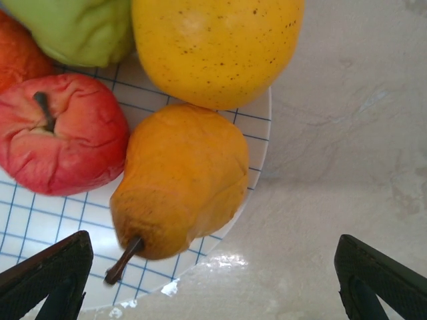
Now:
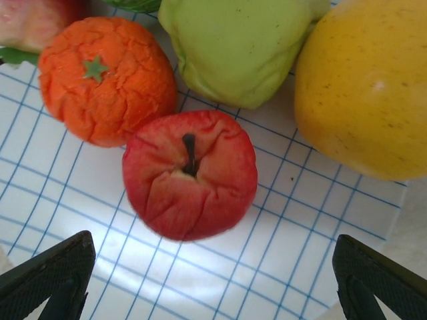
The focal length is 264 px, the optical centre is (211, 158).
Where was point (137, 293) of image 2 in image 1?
hidden
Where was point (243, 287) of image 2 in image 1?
hidden
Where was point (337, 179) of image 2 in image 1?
hidden
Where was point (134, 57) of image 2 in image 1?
out of view
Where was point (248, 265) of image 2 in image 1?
hidden
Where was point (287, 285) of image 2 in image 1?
hidden
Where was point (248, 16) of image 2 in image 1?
out of view
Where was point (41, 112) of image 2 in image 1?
out of view
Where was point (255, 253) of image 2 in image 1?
hidden
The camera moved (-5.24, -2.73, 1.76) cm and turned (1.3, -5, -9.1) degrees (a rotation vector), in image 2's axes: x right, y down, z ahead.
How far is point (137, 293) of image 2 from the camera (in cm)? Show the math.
Match in image 1: hidden, so can't triangulate
Depth ≈ 15.6 cm
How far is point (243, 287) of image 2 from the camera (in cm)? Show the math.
Match in image 1: hidden, so can't triangulate
Depth ≈ 15.3 cm
